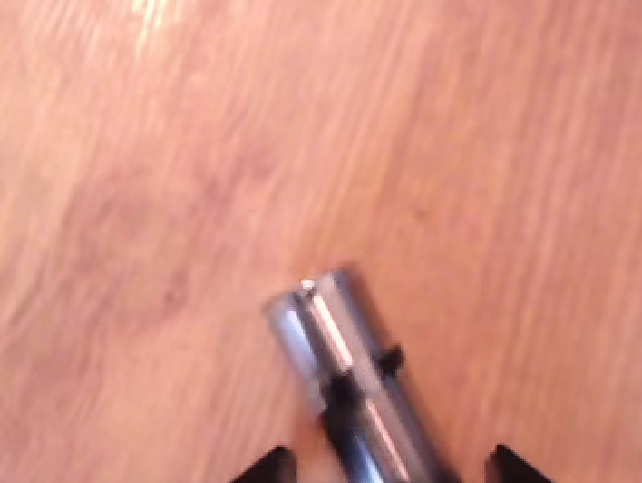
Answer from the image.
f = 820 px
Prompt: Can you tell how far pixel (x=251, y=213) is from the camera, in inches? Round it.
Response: Pixel (x=251, y=213) sits about 6 in away.

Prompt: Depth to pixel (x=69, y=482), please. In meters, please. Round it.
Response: Roughly 0.14 m from the viewpoint.

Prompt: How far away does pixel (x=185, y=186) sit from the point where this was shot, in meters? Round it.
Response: That's 0.14 m.

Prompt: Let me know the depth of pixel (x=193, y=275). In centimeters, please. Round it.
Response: I'd say 14 cm.

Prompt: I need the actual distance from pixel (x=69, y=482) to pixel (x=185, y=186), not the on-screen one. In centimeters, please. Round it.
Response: Best guess: 5 cm.

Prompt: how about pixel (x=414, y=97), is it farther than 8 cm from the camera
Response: yes

